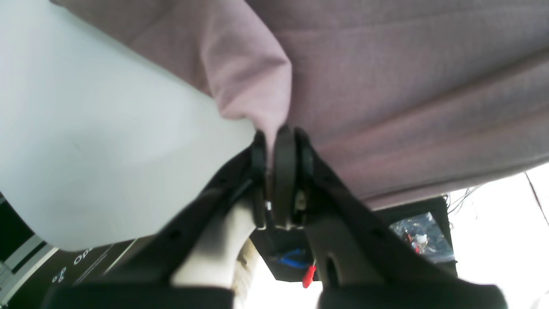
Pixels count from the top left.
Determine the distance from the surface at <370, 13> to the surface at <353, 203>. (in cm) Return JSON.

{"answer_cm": 9.9}

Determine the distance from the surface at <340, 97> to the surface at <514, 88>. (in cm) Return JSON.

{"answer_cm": 8.3}

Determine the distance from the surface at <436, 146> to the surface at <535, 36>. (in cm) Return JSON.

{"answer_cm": 6.3}

